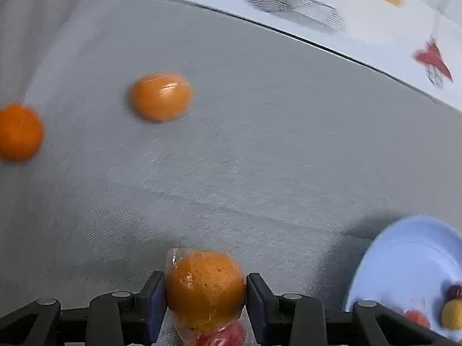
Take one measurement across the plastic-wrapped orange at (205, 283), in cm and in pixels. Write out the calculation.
True size ≈ 3.4 cm
Edge pixels: (205, 251), (205, 332)
Size in pixels = 332 − 251 = 81 px
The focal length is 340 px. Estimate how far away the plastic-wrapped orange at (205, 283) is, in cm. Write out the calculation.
Depth = focal length × true size ÷ size in pixels = 340 × 3.4 ÷ 81 = 14.3 cm
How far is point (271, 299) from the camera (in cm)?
11.0
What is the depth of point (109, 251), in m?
0.198
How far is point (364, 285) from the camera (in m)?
0.224
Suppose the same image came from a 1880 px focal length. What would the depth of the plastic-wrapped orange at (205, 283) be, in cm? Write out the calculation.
Depth = focal length × true size ÷ size in pixels = 1880 × 3.4 ÷ 81 = 78.9 cm
